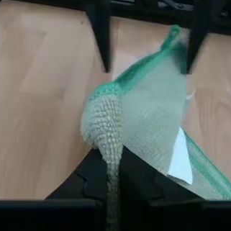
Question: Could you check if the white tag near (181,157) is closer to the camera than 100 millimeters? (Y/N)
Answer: N

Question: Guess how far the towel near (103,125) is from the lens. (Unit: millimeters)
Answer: 96 millimeters

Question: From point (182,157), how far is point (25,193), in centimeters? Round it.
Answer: 13 centimeters

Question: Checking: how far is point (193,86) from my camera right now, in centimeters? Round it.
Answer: 28 centimeters

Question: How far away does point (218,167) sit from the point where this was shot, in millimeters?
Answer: 217 millimeters

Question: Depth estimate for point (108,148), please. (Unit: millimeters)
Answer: 90 millimeters

